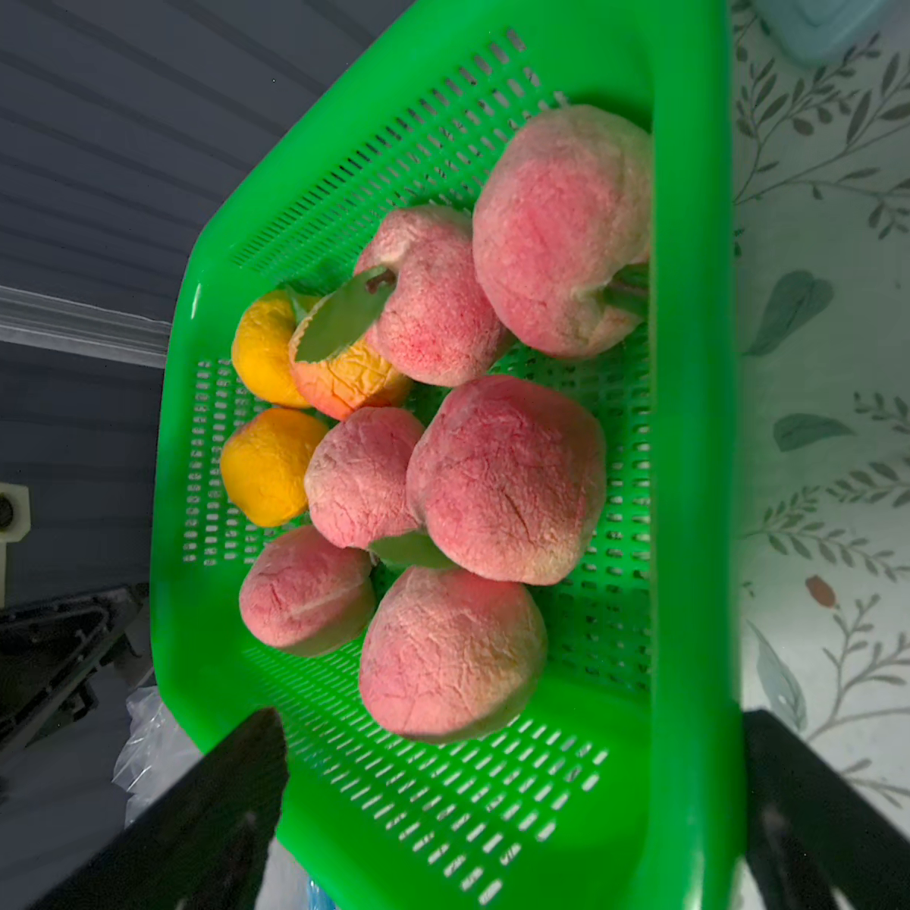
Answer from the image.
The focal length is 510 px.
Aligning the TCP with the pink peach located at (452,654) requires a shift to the left.
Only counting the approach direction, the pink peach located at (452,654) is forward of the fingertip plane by 5.5 cm.
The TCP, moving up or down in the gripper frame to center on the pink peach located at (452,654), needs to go 3.9 cm down.
